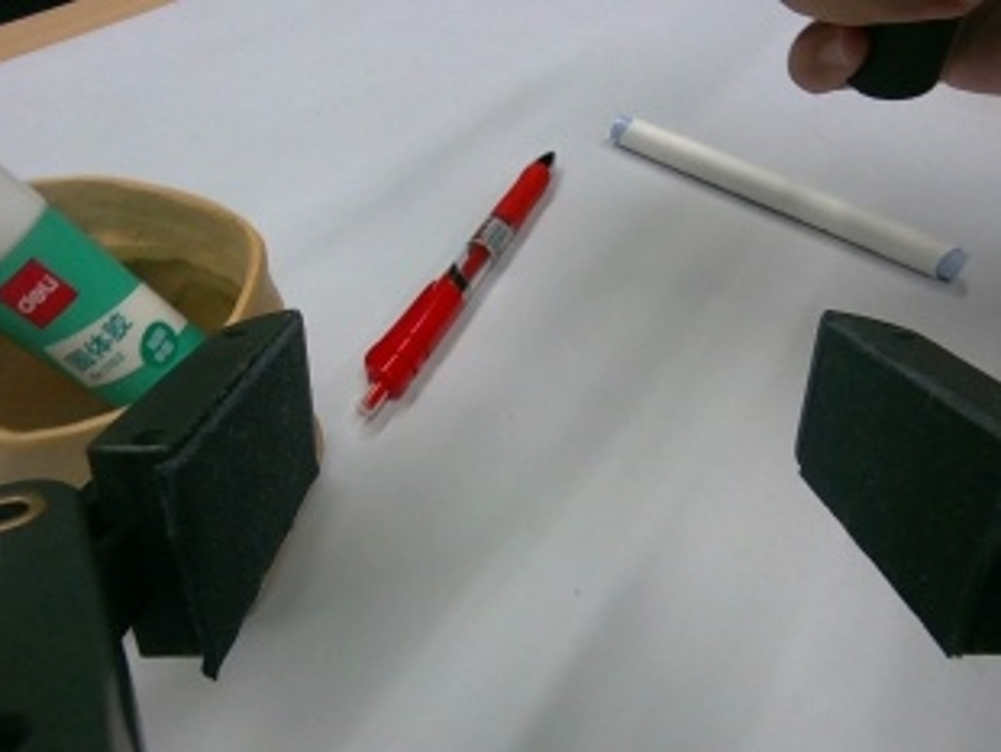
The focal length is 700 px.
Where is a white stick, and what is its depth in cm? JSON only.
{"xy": [786, 195], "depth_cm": 26.8}
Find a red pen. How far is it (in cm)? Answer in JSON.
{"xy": [453, 288], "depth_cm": 22.8}
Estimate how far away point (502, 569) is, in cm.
17.4
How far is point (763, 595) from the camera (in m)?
0.17
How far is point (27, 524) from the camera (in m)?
0.07
